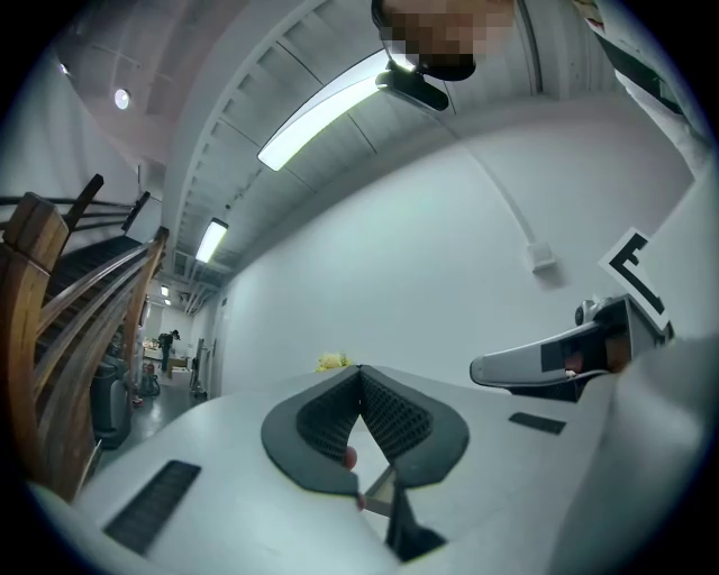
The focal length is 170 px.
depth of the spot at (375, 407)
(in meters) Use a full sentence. Relative to the camera, the spot at (375, 407) sits at a depth of 0.09 metres.
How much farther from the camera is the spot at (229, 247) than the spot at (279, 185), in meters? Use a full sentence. Along the viewing axis, the spot at (229, 247) lies beyond the spot at (279, 185) by 0.96 metres.
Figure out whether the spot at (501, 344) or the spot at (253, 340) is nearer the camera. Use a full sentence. Between the spot at (253, 340) and the spot at (501, 344), the lens is nearest to the spot at (501, 344).
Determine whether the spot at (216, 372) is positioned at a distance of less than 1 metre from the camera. No
